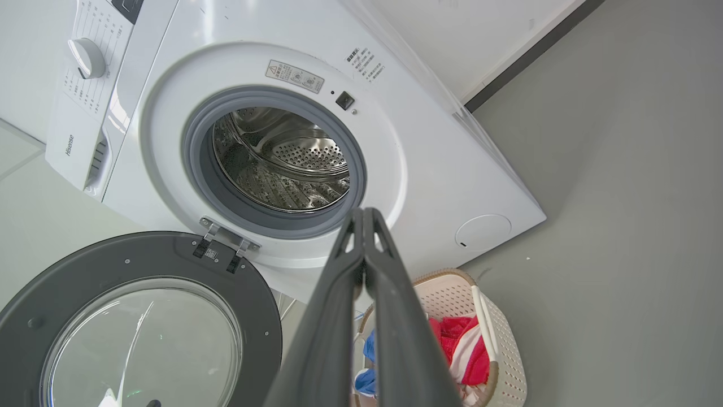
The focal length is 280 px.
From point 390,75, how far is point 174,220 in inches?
20.72

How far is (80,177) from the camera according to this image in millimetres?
526

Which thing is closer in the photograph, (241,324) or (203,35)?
(203,35)

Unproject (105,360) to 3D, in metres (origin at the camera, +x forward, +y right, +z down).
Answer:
(0.441, -0.414, 0.262)

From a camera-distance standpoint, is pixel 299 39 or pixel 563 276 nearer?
pixel 299 39

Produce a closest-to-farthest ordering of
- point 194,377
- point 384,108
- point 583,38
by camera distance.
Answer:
point 384,108 → point 194,377 → point 583,38

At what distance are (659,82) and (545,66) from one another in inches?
13.79

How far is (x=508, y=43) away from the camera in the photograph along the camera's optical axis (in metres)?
0.87

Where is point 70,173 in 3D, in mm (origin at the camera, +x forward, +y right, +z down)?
(524, -557, -54)

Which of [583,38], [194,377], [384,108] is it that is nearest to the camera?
[384,108]

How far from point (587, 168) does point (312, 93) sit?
587mm

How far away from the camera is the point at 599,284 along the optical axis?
0.46 meters

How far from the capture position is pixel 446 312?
0.62m

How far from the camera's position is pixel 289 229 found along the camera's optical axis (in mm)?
637

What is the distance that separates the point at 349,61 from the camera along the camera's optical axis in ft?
1.24

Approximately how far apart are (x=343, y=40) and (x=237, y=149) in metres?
0.60

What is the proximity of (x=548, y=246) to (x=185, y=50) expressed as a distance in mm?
715

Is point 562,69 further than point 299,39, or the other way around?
point 562,69

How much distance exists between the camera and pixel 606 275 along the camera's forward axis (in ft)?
1.50

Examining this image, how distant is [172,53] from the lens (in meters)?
0.38

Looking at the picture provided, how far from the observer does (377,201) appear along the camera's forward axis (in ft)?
1.81

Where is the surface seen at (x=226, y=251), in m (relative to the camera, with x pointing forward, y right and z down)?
(0.610, -0.286, 0.110)

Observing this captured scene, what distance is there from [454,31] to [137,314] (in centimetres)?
107.2
